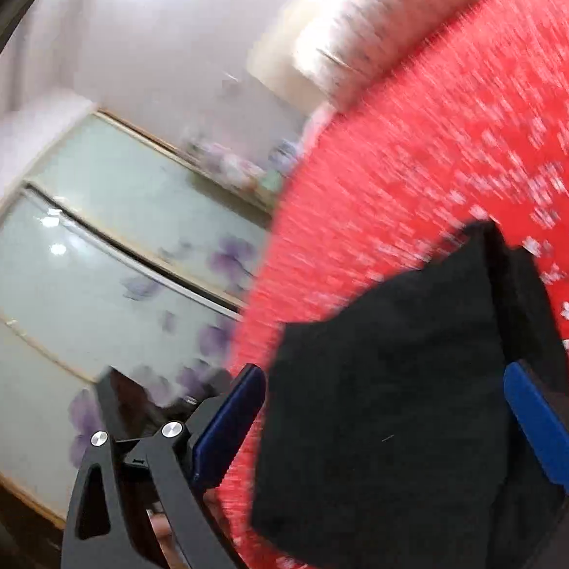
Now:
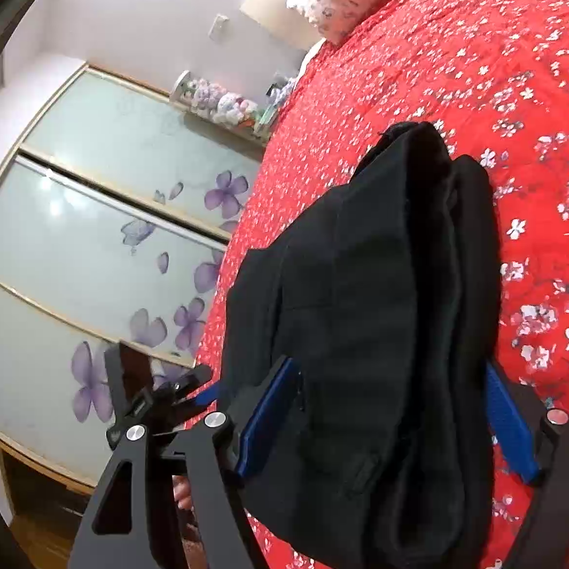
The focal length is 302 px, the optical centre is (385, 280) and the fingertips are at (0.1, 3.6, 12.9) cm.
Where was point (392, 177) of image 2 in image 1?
[477, 271]
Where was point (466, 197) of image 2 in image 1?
[529, 285]
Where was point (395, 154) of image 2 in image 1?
[475, 251]
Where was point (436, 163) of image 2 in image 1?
[500, 256]
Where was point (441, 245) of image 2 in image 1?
[518, 329]
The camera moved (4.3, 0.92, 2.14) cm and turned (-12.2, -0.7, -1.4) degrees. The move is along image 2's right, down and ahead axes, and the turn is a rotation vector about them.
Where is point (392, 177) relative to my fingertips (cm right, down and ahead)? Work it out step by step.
Same point in image 1: (477, 271)
Lens distortion: small
With the camera's turn undone = (477, 271) rotated by (12.2, 0.7, 1.4) degrees = (485, 207)
Parallax in x = 485 − 392 = 93 px
Pixels from centre = 485 − 385 = 100 px
Depth = (focal length × move right − pixels from centre × move ahead) / parallax = (302 × 4.3 − 100 × 2.14) / 93 = (1298.6 − 214) / 93 = 1084.6 / 93 = 11.7 cm
Right of the camera ≈ 0.3 cm
Down from the camera ≈ -4.2 cm
From the fingertips = (right, down, depth) − fingertips = (0.3, -4.2, 11.7) − (0.1, 3.6, 12.9) = (0.2, -7.8, -1.2) cm
Between the fingers? no
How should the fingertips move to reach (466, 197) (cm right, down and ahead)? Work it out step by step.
Same point in image 1: (529, 285)
Lens distortion: too large to triangulate
Estimated depth ≈ 13.1 cm
Right of the camera ≈ 3.7 cm
Down from the camera ≈ -3.8 cm
From the fingertips = (right, down, depth) − fingertips = (3.7, -3.8, 13.1) − (0.1, 3.6, 12.9) = (3.6, -7.4, 0.2) cm
Between the fingers? no
